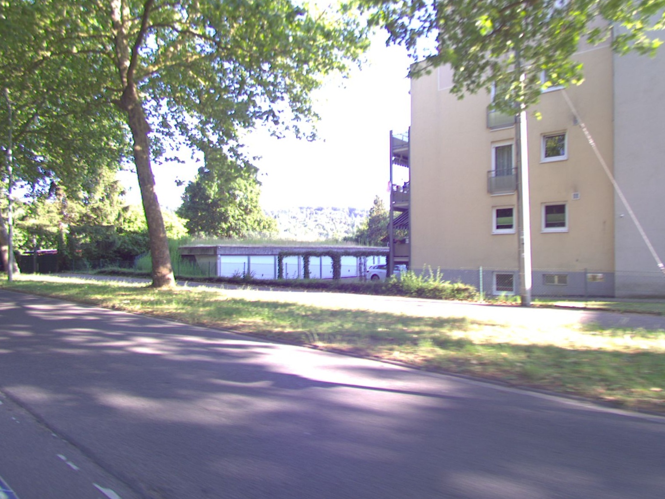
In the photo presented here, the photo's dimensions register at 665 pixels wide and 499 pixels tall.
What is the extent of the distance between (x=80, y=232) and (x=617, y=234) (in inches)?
1437

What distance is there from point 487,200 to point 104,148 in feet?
63.9

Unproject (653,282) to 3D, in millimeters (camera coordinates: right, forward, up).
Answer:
(10357, 14375, -1036)

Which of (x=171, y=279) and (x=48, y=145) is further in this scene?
(x=48, y=145)

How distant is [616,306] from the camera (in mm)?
12785

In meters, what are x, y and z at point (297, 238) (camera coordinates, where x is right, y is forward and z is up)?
(-3.45, 44.53, 1.03)

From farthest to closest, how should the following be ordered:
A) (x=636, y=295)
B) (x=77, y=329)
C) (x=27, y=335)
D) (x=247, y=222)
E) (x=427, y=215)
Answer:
(x=247, y=222) → (x=427, y=215) → (x=636, y=295) → (x=77, y=329) → (x=27, y=335)

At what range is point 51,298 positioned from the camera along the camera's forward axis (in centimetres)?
1462

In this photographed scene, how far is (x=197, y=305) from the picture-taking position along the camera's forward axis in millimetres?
11006

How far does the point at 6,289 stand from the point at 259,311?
14.2m

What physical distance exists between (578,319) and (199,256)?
92.3ft

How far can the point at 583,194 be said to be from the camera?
1680cm

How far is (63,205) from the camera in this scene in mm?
39110

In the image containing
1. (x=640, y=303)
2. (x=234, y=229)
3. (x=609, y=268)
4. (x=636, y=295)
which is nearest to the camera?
(x=640, y=303)

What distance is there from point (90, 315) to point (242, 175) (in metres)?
5.45

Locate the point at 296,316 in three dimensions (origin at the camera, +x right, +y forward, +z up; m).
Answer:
(-0.77, 9.55, -1.40)

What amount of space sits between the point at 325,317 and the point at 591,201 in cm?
1264

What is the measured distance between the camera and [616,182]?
16048mm

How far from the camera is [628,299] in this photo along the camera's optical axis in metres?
14.5

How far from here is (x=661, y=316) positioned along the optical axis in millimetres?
10695

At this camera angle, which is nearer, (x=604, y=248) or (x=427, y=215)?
(x=604, y=248)

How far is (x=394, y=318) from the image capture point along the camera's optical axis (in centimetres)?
904

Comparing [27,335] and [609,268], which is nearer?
[27,335]
